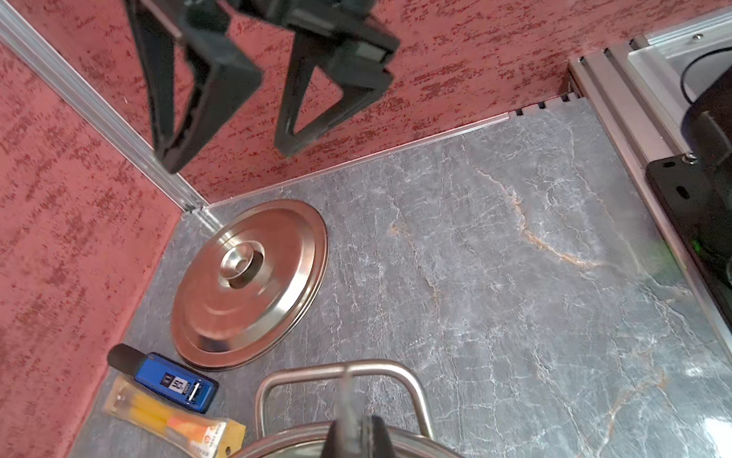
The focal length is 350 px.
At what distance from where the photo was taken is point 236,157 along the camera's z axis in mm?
677

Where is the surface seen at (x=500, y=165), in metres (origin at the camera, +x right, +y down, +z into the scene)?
(0.169, -0.075, 0.454)

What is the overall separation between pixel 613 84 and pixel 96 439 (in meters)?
0.791

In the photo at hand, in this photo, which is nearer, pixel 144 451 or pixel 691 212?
pixel 691 212

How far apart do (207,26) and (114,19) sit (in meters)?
0.526

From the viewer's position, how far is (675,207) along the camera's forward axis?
0.329 metres

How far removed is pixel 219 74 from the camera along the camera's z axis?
123mm

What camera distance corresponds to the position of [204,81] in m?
0.131

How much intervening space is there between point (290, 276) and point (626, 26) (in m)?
0.540

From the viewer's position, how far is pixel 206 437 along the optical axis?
0.374 m

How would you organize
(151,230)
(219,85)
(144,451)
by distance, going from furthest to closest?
(151,230) > (144,451) > (219,85)

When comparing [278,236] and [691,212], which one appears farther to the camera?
[278,236]

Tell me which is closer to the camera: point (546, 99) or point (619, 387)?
point (619, 387)

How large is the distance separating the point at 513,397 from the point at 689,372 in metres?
0.125

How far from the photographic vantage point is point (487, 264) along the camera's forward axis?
38.2cm

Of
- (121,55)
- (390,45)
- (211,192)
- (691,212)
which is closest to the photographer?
(390,45)

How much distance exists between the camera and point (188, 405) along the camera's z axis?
0.400 m

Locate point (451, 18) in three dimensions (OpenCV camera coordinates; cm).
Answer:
(11.5, -26.3, 48.1)

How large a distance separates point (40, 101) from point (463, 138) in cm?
64.3

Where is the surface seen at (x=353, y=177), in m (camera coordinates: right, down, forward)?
(-0.020, -0.074, 0.555)

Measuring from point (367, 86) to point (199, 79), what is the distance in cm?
9.8

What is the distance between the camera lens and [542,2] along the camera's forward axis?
0.463 meters

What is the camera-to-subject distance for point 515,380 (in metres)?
0.308
